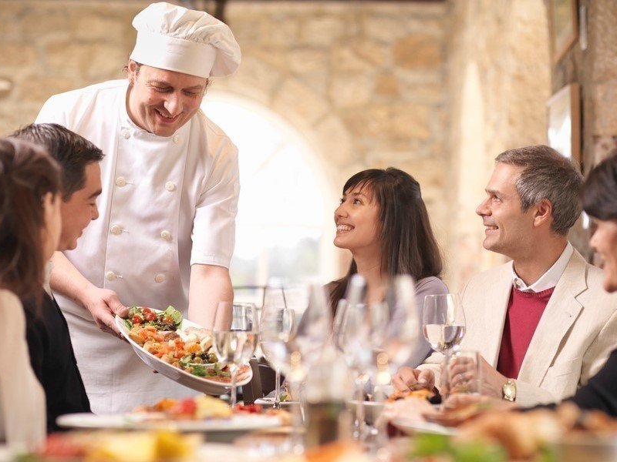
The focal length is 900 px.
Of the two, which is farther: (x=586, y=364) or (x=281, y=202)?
(x=281, y=202)

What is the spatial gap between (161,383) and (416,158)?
4692mm

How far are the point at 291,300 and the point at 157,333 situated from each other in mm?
752

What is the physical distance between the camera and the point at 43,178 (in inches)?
64.2

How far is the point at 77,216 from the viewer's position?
2.19 metres

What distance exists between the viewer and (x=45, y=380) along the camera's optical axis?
205cm

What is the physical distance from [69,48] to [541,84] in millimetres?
3806

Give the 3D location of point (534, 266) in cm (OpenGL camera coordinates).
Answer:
(69, -11, -277)

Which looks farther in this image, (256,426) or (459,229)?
(459,229)

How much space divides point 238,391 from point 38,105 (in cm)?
486

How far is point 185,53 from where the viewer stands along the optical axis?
2.78 metres

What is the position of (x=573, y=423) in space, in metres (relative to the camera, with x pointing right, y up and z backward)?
(0.35, -0.25, -1.19)

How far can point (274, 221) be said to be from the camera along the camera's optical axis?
7.98m

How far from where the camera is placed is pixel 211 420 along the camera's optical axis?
1.49m

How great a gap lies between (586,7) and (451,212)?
3.42 metres

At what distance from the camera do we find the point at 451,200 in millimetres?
7048

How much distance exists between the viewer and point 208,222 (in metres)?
2.99

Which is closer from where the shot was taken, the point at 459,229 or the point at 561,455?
the point at 561,455

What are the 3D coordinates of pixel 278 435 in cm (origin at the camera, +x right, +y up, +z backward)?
(-5, -36, -158)

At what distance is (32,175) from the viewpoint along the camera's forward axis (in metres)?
1.61

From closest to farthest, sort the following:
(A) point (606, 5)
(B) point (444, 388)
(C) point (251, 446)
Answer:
(C) point (251, 446), (B) point (444, 388), (A) point (606, 5)

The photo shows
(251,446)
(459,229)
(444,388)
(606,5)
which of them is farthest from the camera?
(459,229)

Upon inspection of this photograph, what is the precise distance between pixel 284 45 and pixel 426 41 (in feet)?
3.75
